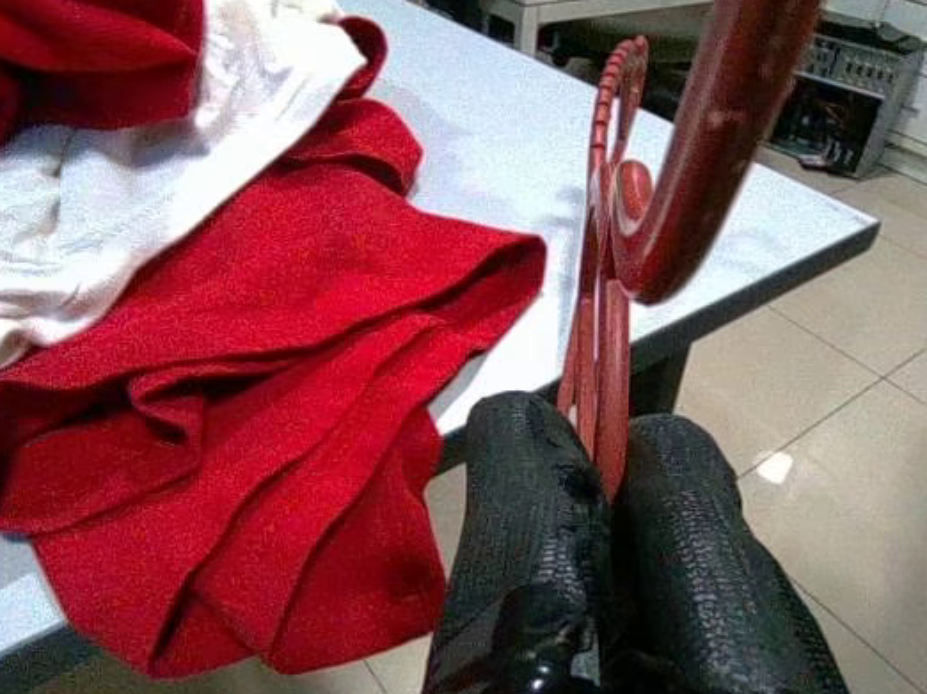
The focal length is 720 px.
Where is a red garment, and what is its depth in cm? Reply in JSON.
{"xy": [213, 462], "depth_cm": 18.0}
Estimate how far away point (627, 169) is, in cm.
8.8
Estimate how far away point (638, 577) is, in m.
0.068
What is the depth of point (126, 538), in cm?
16.6
